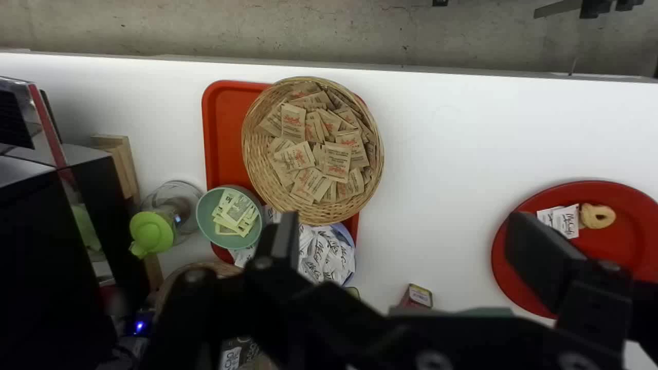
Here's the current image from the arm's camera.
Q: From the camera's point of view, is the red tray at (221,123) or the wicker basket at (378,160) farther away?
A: The red tray.
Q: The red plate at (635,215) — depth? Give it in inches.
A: 22.9 in.
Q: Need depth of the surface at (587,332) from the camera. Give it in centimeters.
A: 8.2 cm.
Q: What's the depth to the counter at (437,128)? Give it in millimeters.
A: 602 mm.
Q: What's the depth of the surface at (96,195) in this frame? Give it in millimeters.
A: 643 mm.
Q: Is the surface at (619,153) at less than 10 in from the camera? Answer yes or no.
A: No.
